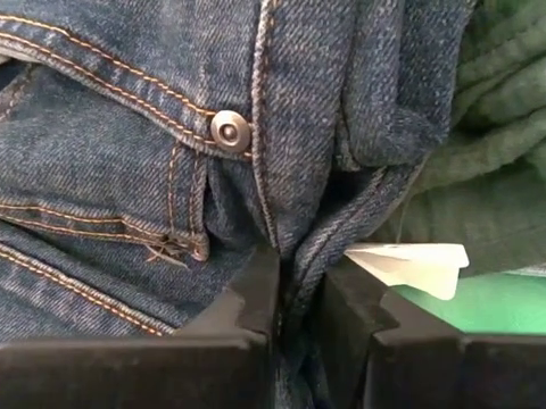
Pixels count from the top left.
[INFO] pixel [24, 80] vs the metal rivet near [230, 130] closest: metal rivet near [230, 130]
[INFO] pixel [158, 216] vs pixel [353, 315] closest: pixel [353, 315]
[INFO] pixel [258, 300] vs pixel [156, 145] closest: pixel [258, 300]
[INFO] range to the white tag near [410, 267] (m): 0.104
